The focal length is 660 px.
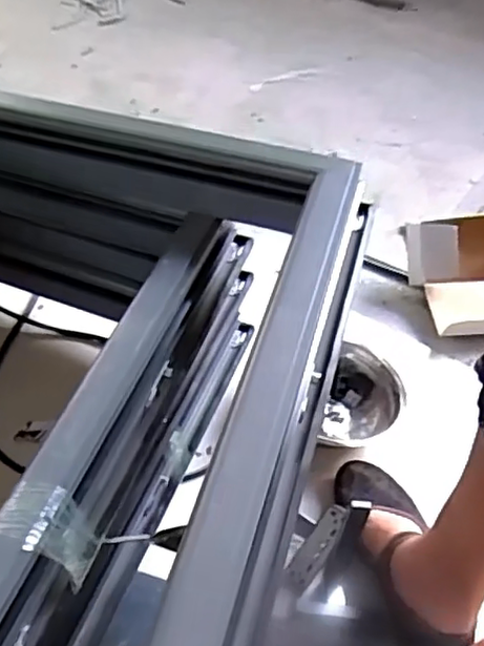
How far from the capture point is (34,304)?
3.192 ft

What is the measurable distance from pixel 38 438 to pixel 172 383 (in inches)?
11.41

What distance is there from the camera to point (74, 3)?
1.798 m

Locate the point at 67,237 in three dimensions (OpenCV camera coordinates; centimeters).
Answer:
(-22.5, -10.6, 83.3)

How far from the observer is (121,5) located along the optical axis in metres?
1.797

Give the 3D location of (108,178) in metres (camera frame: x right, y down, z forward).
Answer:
(-0.146, -0.152, 0.713)

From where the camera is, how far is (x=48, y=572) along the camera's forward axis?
17.94 inches

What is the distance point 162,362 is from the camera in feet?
2.051

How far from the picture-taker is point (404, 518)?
29.80 inches

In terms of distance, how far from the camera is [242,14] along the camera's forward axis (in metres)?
1.834

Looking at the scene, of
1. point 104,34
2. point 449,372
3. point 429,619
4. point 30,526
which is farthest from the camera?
point 104,34

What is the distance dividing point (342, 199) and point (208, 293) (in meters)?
0.168

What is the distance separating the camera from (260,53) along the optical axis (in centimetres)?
168.5

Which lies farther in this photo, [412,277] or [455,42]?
[455,42]

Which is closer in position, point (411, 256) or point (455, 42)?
point (411, 256)

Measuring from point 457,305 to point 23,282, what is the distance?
0.643 m

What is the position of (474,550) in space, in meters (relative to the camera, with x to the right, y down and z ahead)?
(0.214, 0.216, 0.628)

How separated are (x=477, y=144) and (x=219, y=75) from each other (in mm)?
577

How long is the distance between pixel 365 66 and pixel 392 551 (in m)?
1.254

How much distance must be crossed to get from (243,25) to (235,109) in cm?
44.2

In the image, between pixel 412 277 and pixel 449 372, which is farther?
pixel 412 277

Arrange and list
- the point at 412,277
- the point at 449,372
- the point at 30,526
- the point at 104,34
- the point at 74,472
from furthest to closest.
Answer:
the point at 104,34
the point at 412,277
the point at 449,372
the point at 74,472
the point at 30,526

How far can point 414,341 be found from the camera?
1035 millimetres
